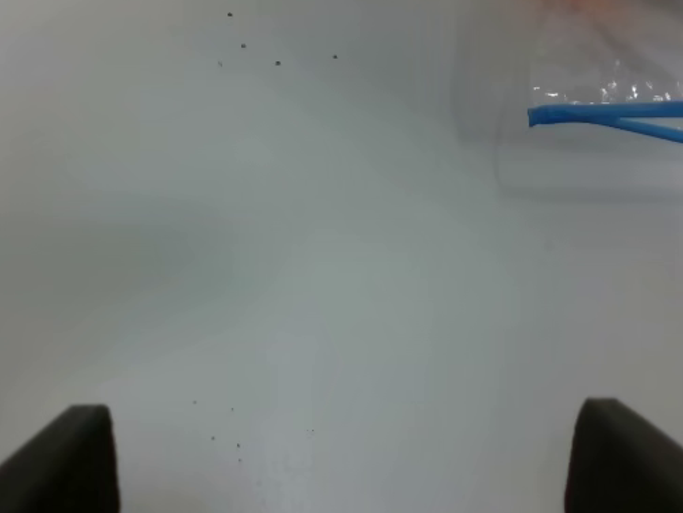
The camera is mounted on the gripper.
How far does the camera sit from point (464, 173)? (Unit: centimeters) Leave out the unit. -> 43.2
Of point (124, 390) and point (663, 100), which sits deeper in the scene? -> point (663, 100)
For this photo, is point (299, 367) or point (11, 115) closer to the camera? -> point (299, 367)
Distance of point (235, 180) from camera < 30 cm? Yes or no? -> no
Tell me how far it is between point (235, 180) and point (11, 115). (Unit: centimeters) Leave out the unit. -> 12.5
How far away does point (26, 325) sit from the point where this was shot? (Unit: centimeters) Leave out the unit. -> 37.2
